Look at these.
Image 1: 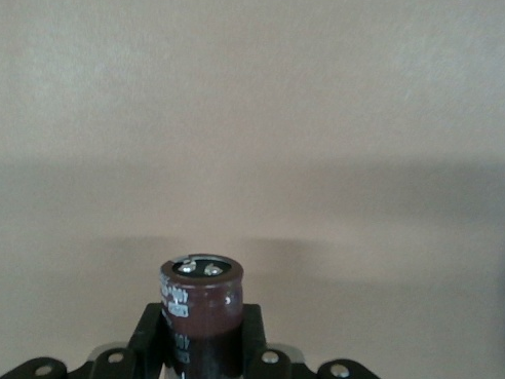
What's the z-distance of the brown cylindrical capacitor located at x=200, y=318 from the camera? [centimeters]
It's about 13.3 cm away.

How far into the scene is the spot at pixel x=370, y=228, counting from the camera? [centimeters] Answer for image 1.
Maybe 21.5 cm.

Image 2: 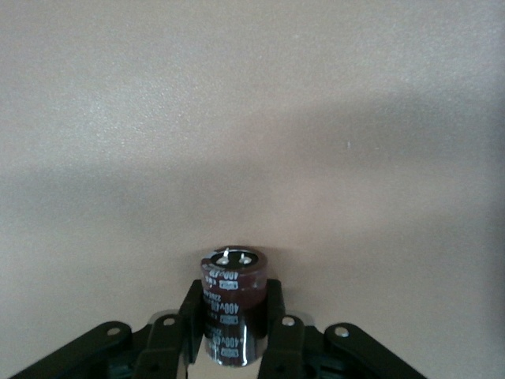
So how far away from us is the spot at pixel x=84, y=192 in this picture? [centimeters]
It's about 15.8 cm away.

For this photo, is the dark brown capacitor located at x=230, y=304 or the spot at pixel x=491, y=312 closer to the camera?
The dark brown capacitor located at x=230, y=304.

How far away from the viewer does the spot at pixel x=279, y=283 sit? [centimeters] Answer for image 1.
Depth: 22.1 cm.

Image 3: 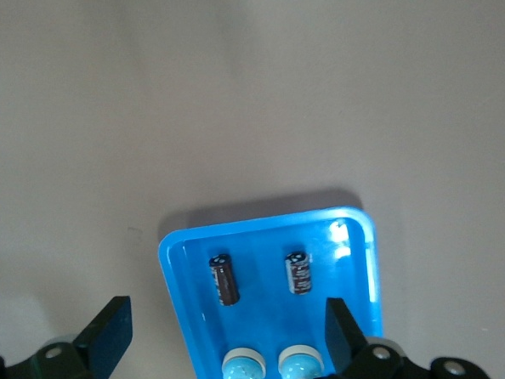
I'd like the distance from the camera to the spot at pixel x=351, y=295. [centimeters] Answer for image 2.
Roughly 15.4 cm.

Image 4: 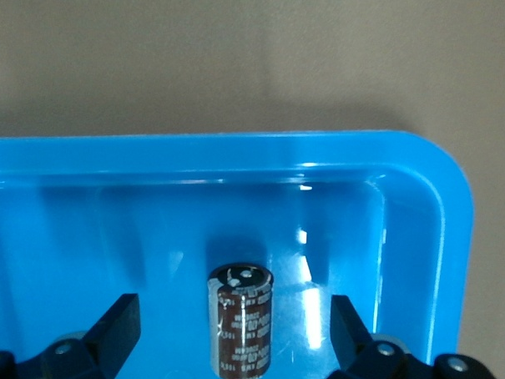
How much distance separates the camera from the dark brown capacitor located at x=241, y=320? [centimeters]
Estimated at 13.7 cm.

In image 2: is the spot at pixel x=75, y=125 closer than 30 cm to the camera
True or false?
True

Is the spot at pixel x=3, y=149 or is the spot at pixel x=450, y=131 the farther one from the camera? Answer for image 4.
My answer is the spot at pixel x=450, y=131.

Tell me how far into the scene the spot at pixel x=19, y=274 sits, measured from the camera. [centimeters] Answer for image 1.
Depth: 22.3 cm.

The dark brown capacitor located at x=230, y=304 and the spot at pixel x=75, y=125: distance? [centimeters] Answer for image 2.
~11.4 cm

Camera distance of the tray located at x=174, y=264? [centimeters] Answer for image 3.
That's 41.9 cm.

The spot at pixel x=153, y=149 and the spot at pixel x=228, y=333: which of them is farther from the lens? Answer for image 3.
It would be the spot at pixel x=228, y=333.

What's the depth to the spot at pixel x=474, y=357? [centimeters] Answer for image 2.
Roughly 15.4 cm.

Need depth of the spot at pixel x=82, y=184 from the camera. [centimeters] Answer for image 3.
Approximately 41.9 cm.

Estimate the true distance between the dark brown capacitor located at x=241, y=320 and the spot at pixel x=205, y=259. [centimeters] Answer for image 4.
My estimate is 3.8 cm.

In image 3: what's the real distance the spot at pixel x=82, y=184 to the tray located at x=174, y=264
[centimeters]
15.7 cm or so.

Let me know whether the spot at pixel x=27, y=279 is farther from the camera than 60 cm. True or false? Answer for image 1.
False

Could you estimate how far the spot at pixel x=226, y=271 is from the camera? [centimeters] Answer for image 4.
Around 15.2 cm.

